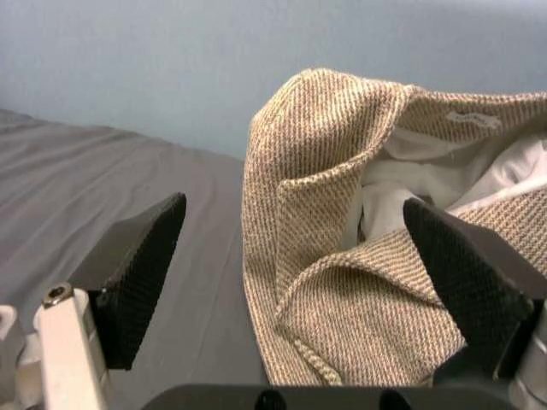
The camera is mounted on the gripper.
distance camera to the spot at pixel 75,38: 0.685 metres
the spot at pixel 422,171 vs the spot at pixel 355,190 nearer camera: the spot at pixel 355,190
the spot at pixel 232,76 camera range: 0.679 metres
